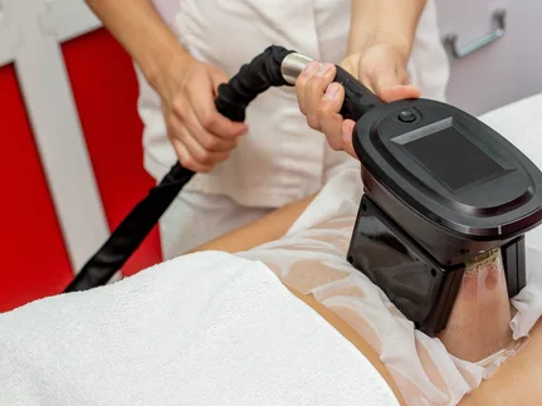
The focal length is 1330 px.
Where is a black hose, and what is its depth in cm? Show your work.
Position in the image: (177, 174)
Edges: (67, 292), (283, 48)
Size in the image = sqrt((283 - 67)^2 + (292 - 48)^2) = 326 px
Real size ≈ 30.0 cm
Depth = focal length * real size / size in the image = 1330 * 30.0 / 326 = 122.4 cm
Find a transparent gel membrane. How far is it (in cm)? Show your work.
Position in the image: (390, 328)
Edges: (269, 243), (496, 368)
Size in the image = sqrt((496 - 269)^2 + (368 - 243)^2) = 259 px
Real size ≈ 19.4 cm
Depth = focal length * real size / size in the image = 1330 * 19.4 / 259 = 99.6 cm
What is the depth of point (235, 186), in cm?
132.6
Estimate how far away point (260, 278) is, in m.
0.980
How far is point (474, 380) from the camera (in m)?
0.991
